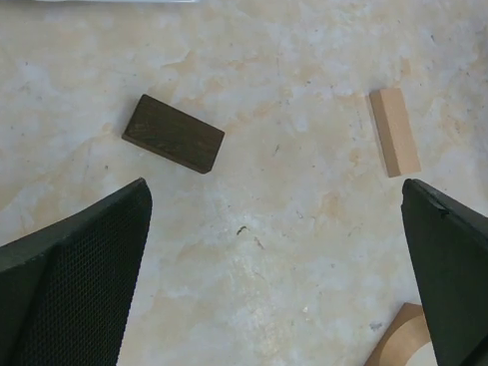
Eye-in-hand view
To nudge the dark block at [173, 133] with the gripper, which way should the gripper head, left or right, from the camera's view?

left

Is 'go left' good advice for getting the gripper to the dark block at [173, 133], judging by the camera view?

yes

